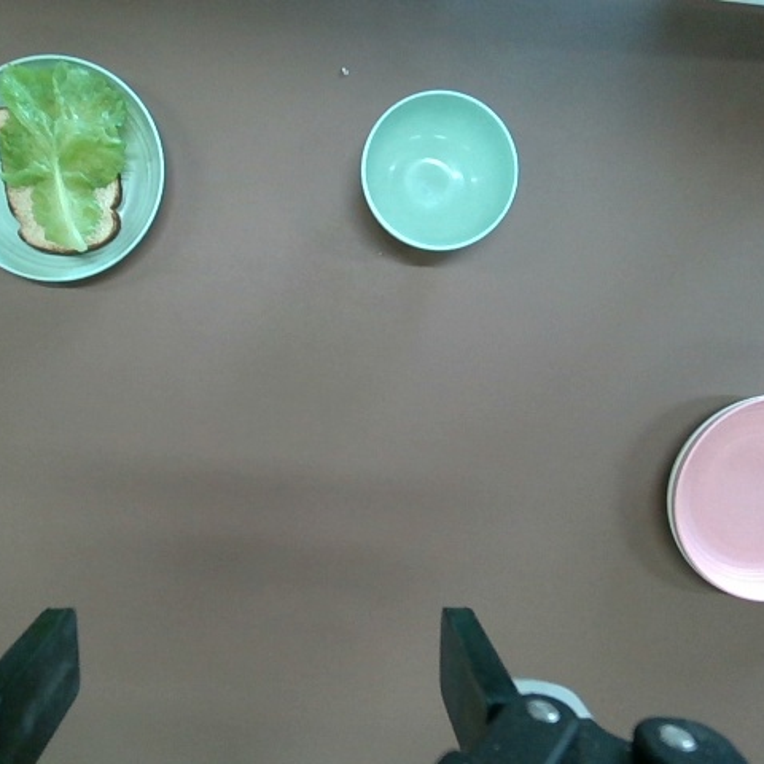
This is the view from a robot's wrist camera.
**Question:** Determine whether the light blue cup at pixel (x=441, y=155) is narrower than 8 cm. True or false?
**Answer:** false

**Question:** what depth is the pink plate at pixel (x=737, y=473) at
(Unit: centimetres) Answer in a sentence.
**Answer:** Relative to the camera, the pink plate at pixel (x=737, y=473) sits at a depth of 58.2 cm.

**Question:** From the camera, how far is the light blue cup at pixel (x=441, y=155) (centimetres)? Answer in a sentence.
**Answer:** Seen from the camera, the light blue cup at pixel (x=441, y=155) lies at a depth of 55.6 cm.

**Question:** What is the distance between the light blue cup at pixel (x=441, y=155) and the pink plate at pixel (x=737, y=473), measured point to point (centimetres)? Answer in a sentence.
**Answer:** Going straight from the light blue cup at pixel (x=441, y=155) to the pink plate at pixel (x=737, y=473) covers 41.2 cm.

